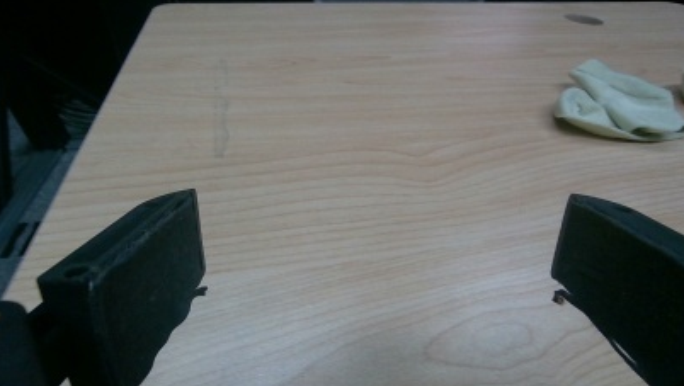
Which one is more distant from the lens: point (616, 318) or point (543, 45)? point (543, 45)
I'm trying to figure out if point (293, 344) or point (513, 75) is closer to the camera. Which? point (293, 344)
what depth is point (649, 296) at approximately 6.7 cm
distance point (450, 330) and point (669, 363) approximately 8.5 cm
